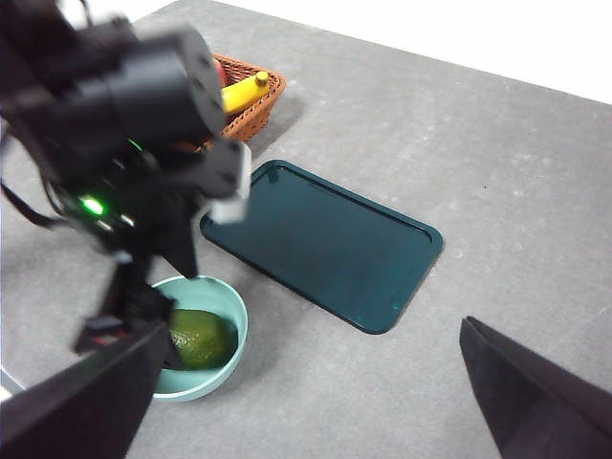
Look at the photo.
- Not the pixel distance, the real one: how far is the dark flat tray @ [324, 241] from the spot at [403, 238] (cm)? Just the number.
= 9.4
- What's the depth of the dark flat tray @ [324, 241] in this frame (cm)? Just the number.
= 51.7
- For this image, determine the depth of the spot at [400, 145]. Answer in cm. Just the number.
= 63.5
